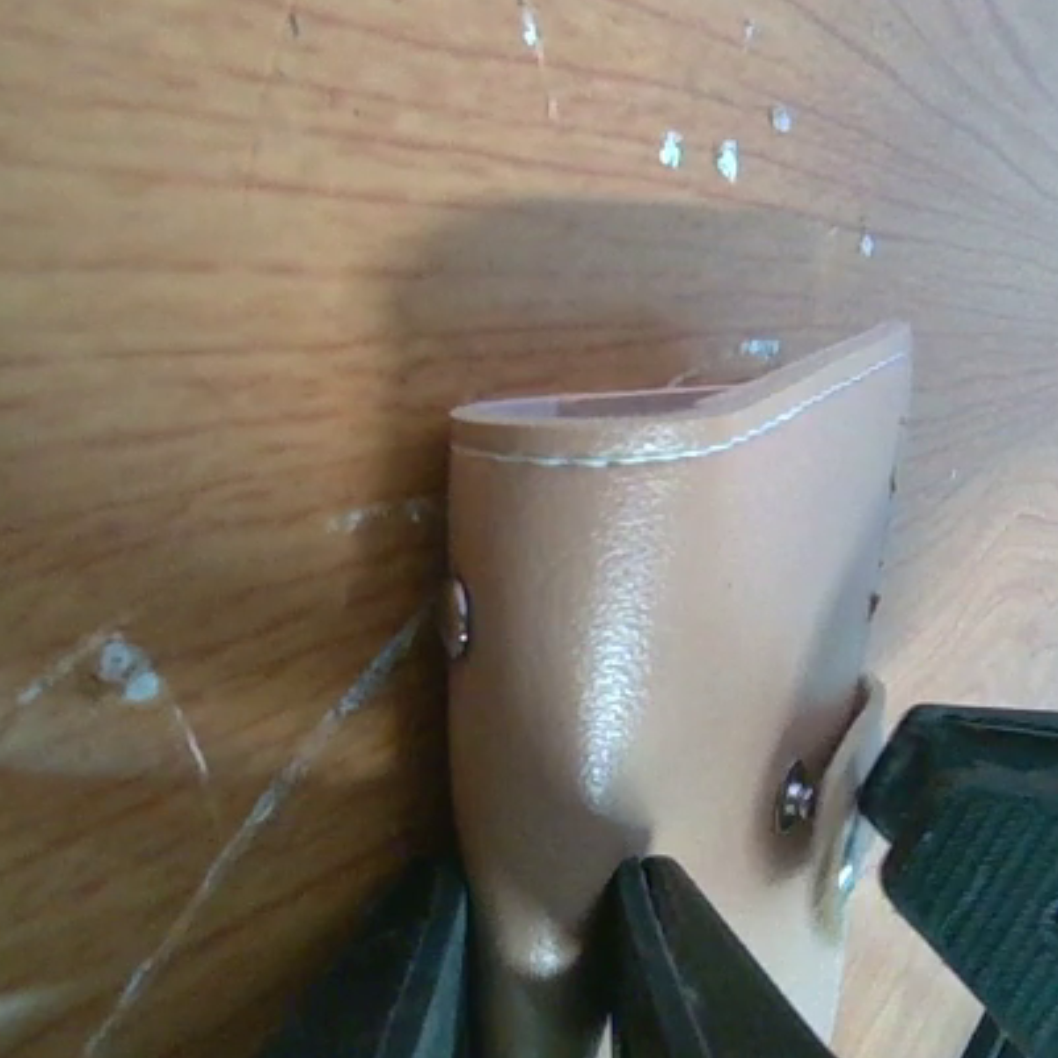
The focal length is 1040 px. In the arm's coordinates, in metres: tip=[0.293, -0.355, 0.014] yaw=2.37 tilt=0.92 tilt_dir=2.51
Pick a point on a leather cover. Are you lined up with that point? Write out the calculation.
Leather cover: at (666, 552)
Spot straight below the gripper: (533, 921)
Gap right in the image ≈ 0.003 m
Gap up in the image ≈ 0.037 m
Image right, in the arm's axes = (cos(yaw), sin(yaw)) = (cos(2.37), sin(2.37)) = (-0.717, 0.697)
Image up, in the arm's axes = (-sin(yaw), cos(yaw)) = (-0.697, -0.717)
Move = gap right × image right + gap up × image up = 0.003 × (-0.717, 0.697) + 0.037 × (-0.697, -0.717) = (-0.028, -0.024) m
New position = tip + move = (0.293, -0.355) + (-0.028, -0.024) = (0.265, -0.379) m
Distance to move = √((-0.028)² + (-0.024)²) = 0.037 m
Lined up (within 0.02 m)? 0.037 ≥ 0.02, so no
